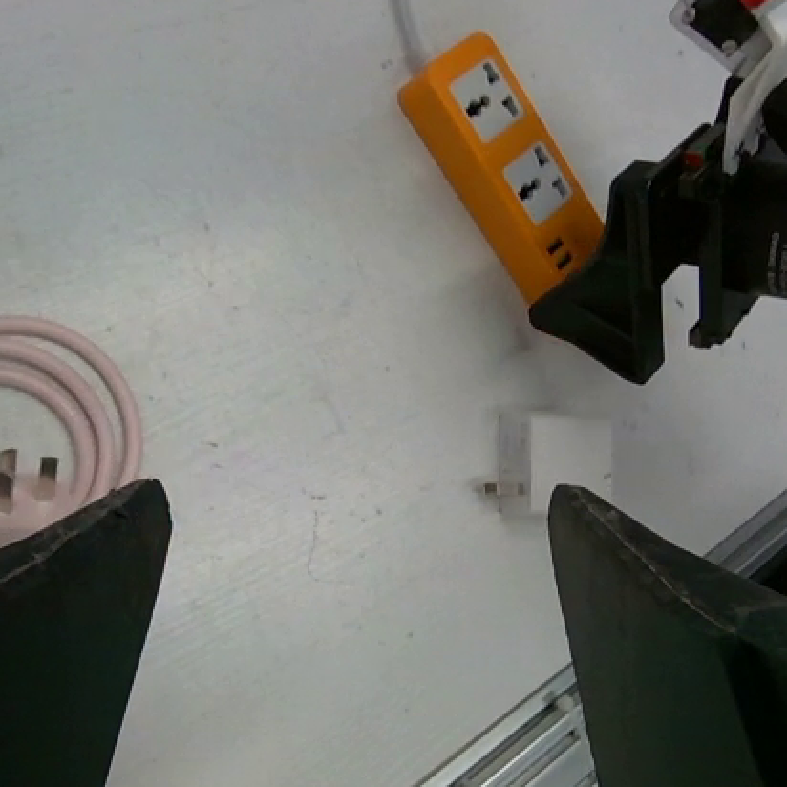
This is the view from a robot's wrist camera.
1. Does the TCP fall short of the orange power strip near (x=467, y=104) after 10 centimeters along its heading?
Yes.
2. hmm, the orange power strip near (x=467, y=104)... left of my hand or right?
Right.
